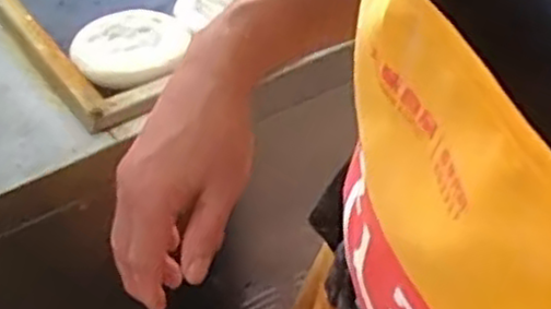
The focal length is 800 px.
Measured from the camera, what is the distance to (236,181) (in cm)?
49.1

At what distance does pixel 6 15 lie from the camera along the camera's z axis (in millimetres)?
913

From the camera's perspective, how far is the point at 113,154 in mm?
767

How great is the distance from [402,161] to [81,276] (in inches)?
22.39

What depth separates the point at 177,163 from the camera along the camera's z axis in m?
0.473

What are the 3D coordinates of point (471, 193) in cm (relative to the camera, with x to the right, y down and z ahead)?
(6.1, 1.2, 25.9)

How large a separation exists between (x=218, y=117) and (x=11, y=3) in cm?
55.3

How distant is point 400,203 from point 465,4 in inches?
3.08

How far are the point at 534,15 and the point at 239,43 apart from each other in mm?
260

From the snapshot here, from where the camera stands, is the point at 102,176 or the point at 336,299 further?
the point at 102,176

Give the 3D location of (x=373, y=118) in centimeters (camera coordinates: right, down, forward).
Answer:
(3.8, -1.4, 31.9)

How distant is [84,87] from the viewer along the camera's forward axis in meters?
0.795

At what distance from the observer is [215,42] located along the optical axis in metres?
0.483

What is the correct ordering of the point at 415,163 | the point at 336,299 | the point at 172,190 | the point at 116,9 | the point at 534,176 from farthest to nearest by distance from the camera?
the point at 116,9, the point at 172,190, the point at 336,299, the point at 415,163, the point at 534,176

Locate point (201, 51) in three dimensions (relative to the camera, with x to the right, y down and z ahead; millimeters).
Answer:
(-45, -63, 484)

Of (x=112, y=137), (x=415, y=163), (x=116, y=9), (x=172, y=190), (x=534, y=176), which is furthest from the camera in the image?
(x=116, y=9)

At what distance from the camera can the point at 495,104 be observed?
0.242m

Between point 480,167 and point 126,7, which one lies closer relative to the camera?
point 480,167

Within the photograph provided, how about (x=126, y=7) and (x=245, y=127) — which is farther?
(x=126, y=7)

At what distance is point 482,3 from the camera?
25.8cm

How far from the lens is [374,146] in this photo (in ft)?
1.044

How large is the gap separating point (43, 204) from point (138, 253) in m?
0.295

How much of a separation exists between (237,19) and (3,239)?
37.5 cm
